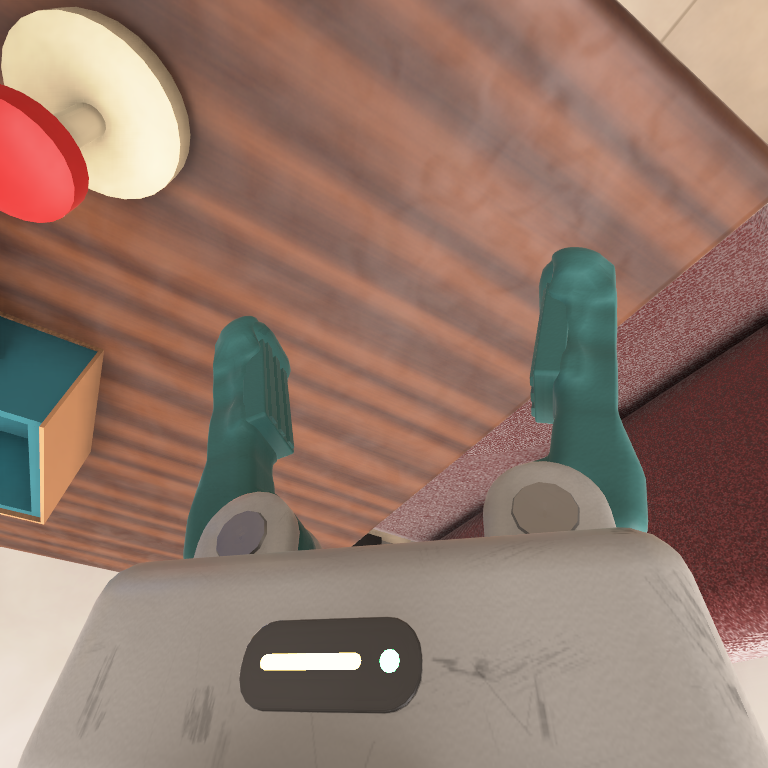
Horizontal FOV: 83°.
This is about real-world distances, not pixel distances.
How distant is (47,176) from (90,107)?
71mm

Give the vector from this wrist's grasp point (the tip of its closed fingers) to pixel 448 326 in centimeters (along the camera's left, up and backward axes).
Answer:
(-4.8, 2.8, -23.0)

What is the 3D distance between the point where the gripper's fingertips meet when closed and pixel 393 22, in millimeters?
191

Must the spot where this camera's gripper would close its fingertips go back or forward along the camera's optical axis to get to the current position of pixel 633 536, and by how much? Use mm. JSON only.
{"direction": "back", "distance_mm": 77}

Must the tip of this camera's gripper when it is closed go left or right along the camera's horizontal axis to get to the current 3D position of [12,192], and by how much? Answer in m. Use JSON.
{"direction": "left", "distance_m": 0.164}

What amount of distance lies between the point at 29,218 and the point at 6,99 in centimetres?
4.9

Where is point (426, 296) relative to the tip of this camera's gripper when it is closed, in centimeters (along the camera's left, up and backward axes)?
(-2.8, 4.8, -21.1)

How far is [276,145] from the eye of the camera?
10.27 inches

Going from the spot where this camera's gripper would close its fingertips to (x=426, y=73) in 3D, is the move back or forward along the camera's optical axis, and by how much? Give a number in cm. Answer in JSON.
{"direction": "forward", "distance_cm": 11.2}

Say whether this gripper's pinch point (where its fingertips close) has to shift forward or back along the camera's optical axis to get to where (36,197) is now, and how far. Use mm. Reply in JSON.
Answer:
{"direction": "forward", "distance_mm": 64}

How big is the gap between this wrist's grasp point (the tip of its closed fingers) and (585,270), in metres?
0.048

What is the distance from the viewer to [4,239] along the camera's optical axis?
0.312 m

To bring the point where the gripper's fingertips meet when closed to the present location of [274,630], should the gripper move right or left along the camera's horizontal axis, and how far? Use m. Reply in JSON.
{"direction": "left", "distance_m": 0.017}

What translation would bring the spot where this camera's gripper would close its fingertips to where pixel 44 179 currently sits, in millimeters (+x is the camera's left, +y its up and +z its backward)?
(147, 66, -58)

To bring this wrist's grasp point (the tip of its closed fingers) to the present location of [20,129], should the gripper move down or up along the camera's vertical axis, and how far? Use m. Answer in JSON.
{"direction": "up", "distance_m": 0.081}

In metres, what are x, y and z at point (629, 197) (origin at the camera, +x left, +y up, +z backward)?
(-0.157, 0.119, -0.275)

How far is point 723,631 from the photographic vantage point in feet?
2.422

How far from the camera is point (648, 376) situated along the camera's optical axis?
39.39 inches

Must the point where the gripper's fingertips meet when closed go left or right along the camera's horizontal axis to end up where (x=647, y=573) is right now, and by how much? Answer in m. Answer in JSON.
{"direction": "right", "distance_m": 0.020}

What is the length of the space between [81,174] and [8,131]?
26 millimetres
